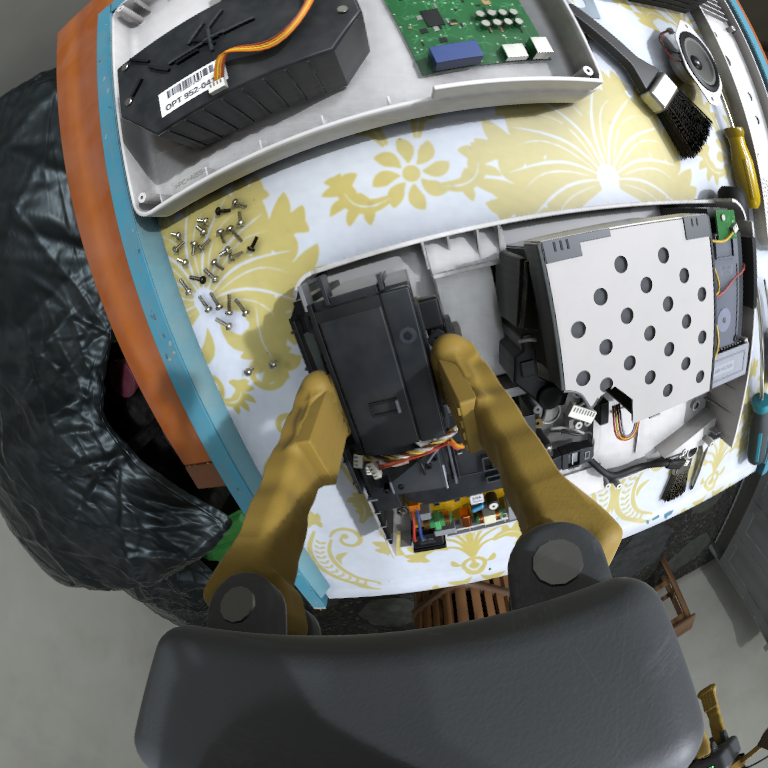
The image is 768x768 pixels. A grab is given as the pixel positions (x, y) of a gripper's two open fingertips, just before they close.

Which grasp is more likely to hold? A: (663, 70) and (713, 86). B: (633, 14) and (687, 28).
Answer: A

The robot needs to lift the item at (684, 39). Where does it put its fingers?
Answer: [[666, 23], [701, 114]]

